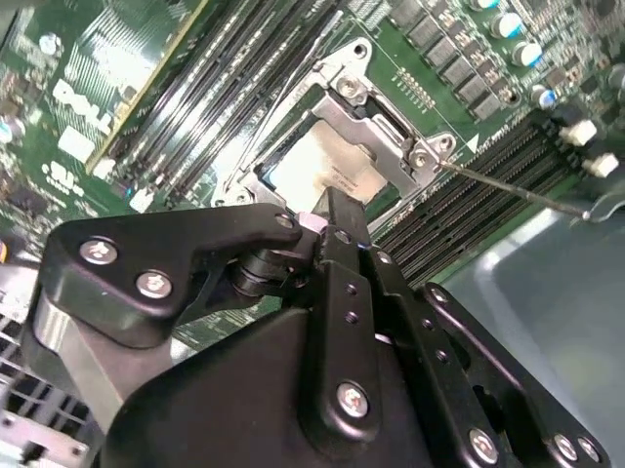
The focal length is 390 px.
The spot at pixel <577, 158> to the socket at <391, 128>, how far?
0.083 m.
How far is the socket at <391, 128> from me, looking through this camera?
0.160 m.
What's the z-distance of the spot at pixel <37, 315> from the camera?
0.074 m.
How far are the spot at pixel <474, 147> and the spot at pixel <504, 397> from each other?
0.117 m.
What distance separates the spot at pixel <317, 317> from the camera?
0.084 m.
I want to know how far the spot at pixel <577, 158> is from the camera.
0.165 m.
If I'm looking through this camera, how far away is the spot at pixel <504, 397>?
0.097 m.
